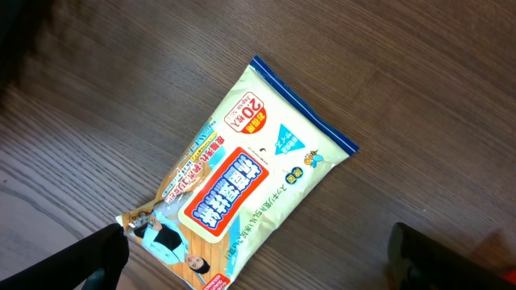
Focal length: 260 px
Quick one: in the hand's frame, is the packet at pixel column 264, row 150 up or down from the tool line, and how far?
0.044 meters down
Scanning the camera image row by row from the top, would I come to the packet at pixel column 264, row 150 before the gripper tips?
yes
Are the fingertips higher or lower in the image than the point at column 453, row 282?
higher
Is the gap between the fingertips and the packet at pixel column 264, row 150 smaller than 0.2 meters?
yes
